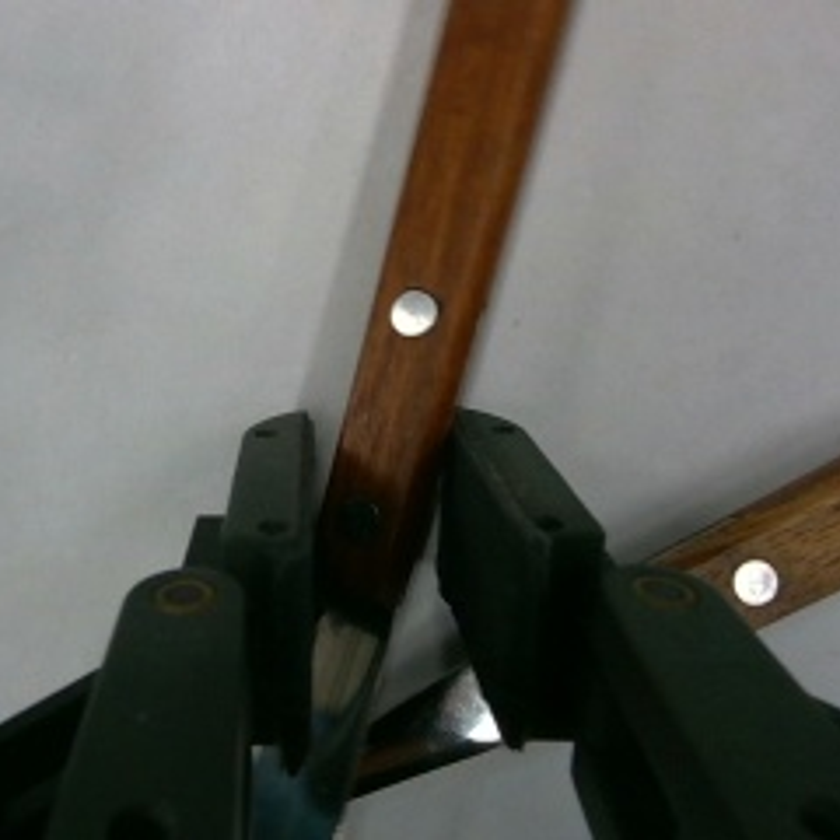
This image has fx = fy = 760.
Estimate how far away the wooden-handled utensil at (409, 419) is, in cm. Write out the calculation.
Actual size ≈ 1.2 cm
Edge pixels: (347, 403), (445, 429)
Size in the image = √((445 - 347)² + (429 - 403)²) = 101 px
Depth = focal length · actual size / size in the image = 760 · 1.2 / 101 = 9.0 cm
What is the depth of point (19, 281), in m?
0.11
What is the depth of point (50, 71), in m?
0.11
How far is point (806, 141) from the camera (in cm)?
10.6
